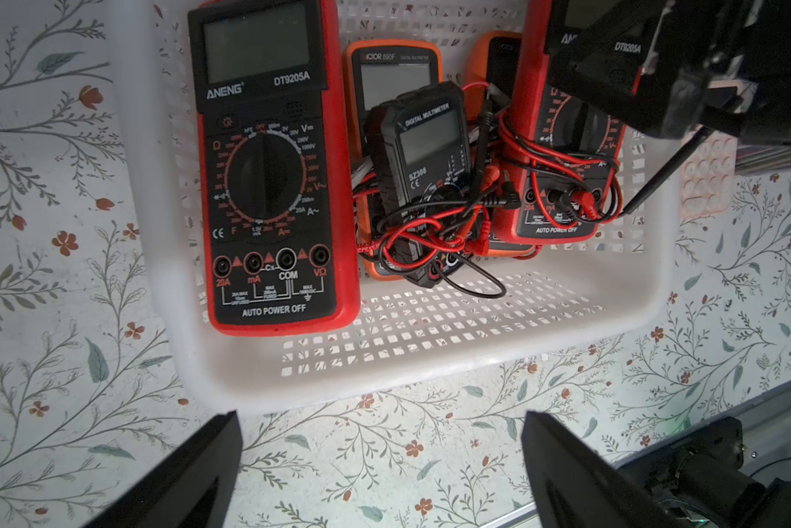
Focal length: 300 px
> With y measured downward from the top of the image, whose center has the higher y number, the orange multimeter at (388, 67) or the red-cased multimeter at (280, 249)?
The red-cased multimeter.
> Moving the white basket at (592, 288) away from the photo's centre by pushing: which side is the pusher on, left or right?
Left.
